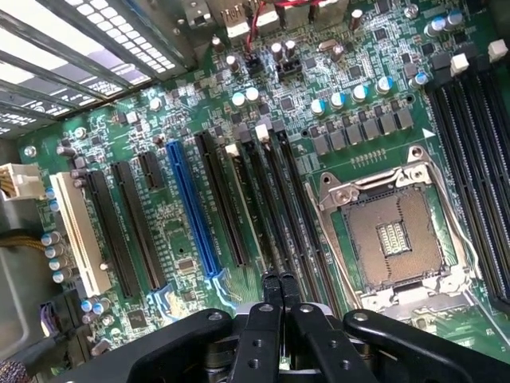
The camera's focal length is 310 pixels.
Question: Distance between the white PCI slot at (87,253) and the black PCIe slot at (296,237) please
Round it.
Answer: 14 cm

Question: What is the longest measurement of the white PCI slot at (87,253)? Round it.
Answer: 8 cm

